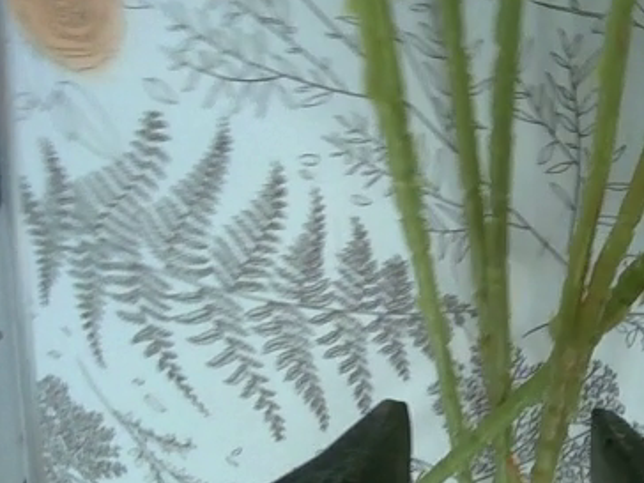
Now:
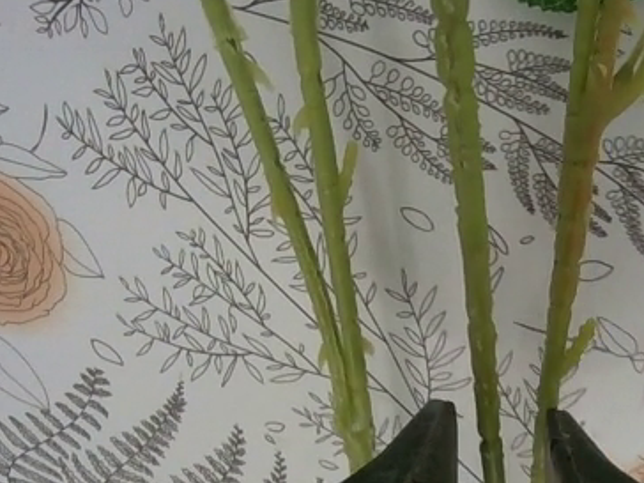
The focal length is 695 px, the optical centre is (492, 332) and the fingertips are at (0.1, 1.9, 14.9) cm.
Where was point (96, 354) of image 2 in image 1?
[153, 95]
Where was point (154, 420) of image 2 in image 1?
[207, 163]
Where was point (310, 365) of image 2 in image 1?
[333, 82]
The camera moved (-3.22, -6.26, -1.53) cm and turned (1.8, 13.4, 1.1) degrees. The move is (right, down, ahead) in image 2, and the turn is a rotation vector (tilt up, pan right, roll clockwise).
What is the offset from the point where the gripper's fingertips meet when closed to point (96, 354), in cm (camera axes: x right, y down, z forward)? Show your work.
Same point in image 1: (153, 95)
Lens distortion: small
With the camera's turn undone = (153, 95) rotated by (-1.8, -13.4, -1.1) degrees = (-79, 92)
Disparity in y = 92 − 354 = -262 px
Pixels from centre = 92 − 332 = -240 px
Depth = (focal length × move down − pixels from centre × move ahead) ÷ disparity = (695 × (-6.26) − (-240) × (-1.53)) ÷ (-262) = (-4350.7 − 367.2) ÷ (-262) = -4717.9 ÷ (-262) = 18.0 cm
Right of the camera = (x − centre x) × depth ÷ focal length = (96 − 492) × 18.0 ÷ 695 = -10.3 cm
Down from the camera = (y − centre y) × depth ÷ focal length = (354 − 332) × 18.0 ÷ 695 = 0.6 cm
Offset = (right, down, depth) − fingertips = (-10.3, 0.6, 18.0) − (0.1, 1.9, 14.9) = (-10.4, -1.3, 3.1) cm
Would the fingertips close on that exact spot? no
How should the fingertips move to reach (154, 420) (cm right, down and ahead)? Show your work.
Same point in image 1: (207, 163)
Lens distortion: small
With the camera's turn undone = (207, 163) rotated by (-1.8, -13.4, -1.1) degrees = (-8, 172)
Disparity in y = 172 − 420 = -248 px
Pixels from centre = 172 − 332 = -160 px
Depth = (focal length × move down − pixels from centre × move ahead) ÷ disparity = (695 × (-6.26) − (-160) × (-1.53)) ÷ (-248) = (-4350.7 − 244.8) ÷ (-248) = -4595.5 ÷ (-248) = 18.5 cm
Right of the camera = (x − centre x) × depth ÷ focal length = (154 − 492) × 18.5 ÷ 695 = -9.0 cm
Down from the camera = (y − centre y) × depth ÷ focal length = (420 − 332) × 18.5 ÷ 695 = 2.3 cm
Offset = (right, down, depth) − fingertips = (-9.0, 2.3, 18.5) − (0.1, 1.9, 14.9) = (-9.1, 0.4, 3.6) cm
Would the fingertips close on that exact spot? no
